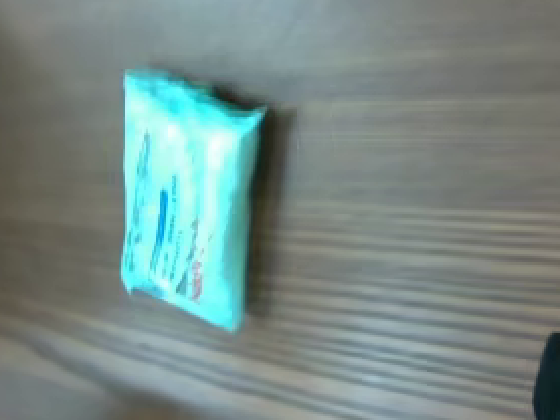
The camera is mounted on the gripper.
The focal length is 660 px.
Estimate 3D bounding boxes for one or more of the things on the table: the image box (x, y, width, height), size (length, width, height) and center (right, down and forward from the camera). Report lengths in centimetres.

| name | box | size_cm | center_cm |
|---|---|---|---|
| light blue packet | [121, 71, 144, 260] | [11.4, 7.3, 3.0] | [-4.5, -0.8, 33.3] |

